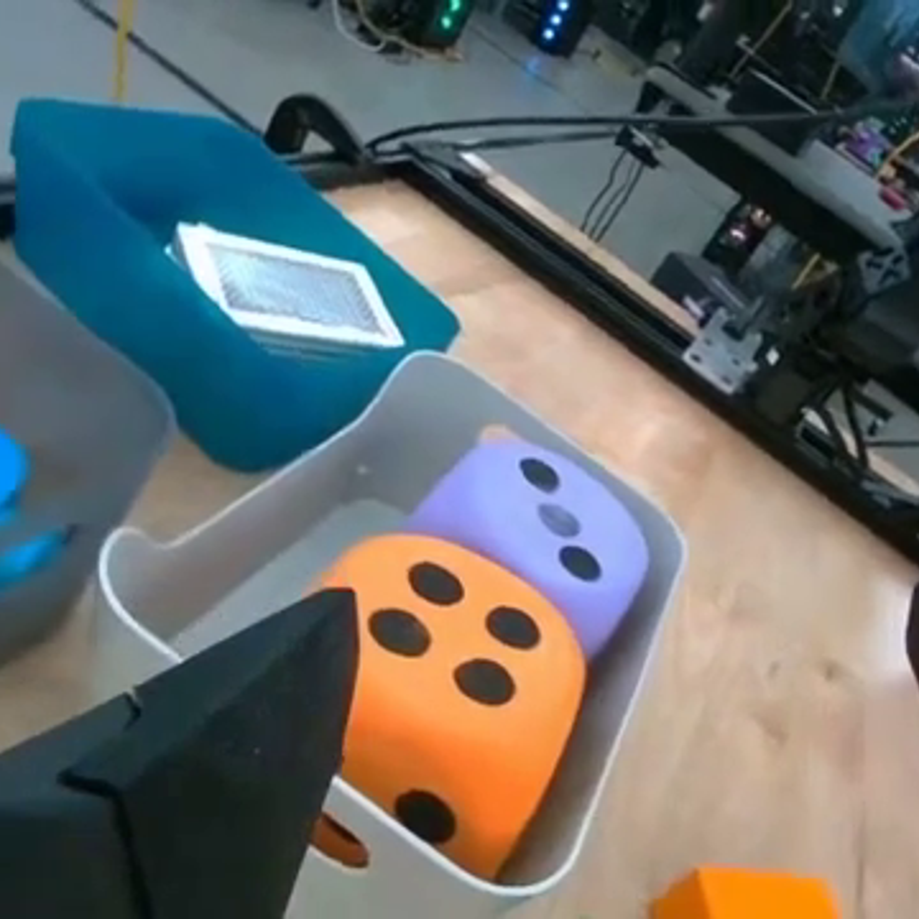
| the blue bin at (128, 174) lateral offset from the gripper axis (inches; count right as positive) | -9 |
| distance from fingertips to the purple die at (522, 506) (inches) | 7 |
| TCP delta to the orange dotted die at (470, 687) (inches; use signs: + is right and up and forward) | [-1, -3, +3] |
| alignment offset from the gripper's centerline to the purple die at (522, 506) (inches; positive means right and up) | [-1, -2] |
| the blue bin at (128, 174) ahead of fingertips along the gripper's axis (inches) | 13 |
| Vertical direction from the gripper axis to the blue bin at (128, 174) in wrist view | up |
